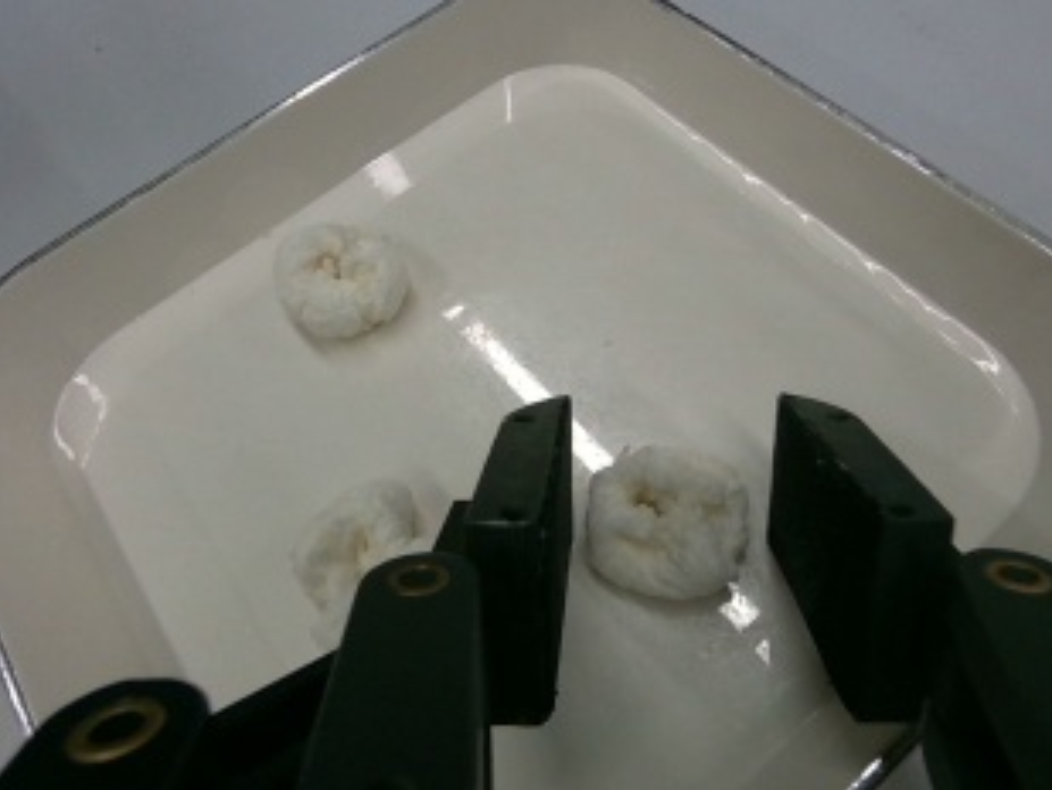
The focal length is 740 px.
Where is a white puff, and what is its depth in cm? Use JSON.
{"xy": [665, 498], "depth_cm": 10.6}
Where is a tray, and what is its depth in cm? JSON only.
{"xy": [689, 253], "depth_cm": 13.7}
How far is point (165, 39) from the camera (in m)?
0.19
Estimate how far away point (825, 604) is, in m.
0.08
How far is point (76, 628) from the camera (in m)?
0.11
